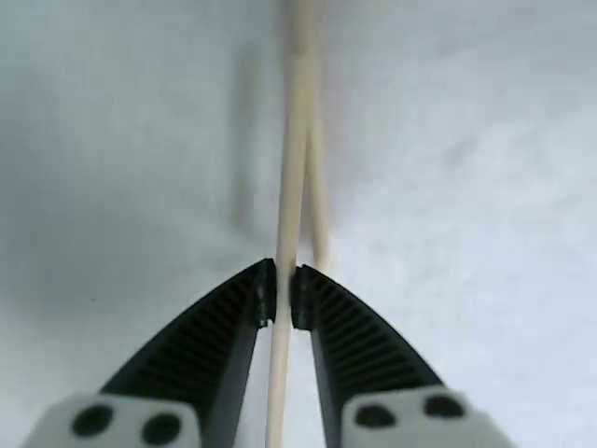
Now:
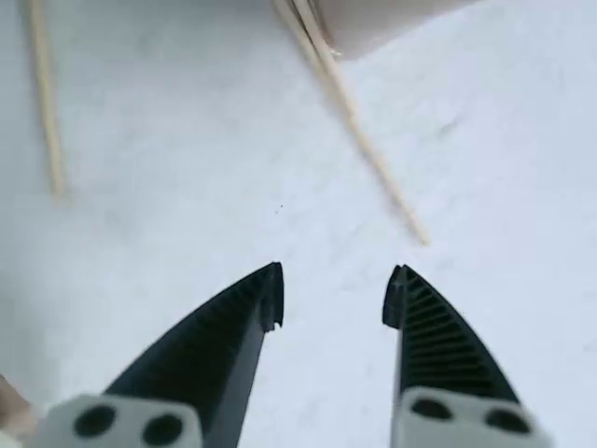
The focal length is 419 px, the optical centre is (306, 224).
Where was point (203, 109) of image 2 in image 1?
[530, 231]
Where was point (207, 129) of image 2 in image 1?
[530, 258]
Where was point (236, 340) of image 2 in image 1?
on the gripper
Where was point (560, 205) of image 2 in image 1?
out of view
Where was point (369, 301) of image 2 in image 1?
out of view
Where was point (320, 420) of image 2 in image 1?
out of view
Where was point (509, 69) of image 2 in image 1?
out of view
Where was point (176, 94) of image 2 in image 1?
[491, 214]
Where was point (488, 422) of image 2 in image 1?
on the gripper
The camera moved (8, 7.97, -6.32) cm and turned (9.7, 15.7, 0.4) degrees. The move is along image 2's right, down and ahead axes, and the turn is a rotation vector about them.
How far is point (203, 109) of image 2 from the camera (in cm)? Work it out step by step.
Same point in image 1: (530, 231)
Lens distortion: small
With the camera's turn undone = (530, 231) rotated by (-9.7, -15.7, -0.4) degrees = (401, 298)
Shift in x = 401 - 203 = 198 px
Pixels from centre = 401 - 306 = 95 px
Depth = (focal length × move right - pixels from centre × move ahead) / shift = (419 × 8 - 95 × (-6.32)) / 198 = (3352 - (-600.4)) / 198 = 3952.4 / 198 = 20.0 cm
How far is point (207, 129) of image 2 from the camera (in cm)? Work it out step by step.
Same point in image 1: (530, 258)
Lens distortion: small
With the camera's turn undone = (530, 258) rotated by (-9.7, -15.7, -0.4) degrees = (402, 323)
Shift in x = 402 - 207 = 195 px
Pixels from centre = 402 - 306 = 96 px
Depth = (focal length × move right - pixels from centre × move ahead) / shift = (419 × 8 - 96 × (-6.32)) / 195 = (3352 - (-606.72)) / 195 = 3958.72 / 195 = 20.3 cm
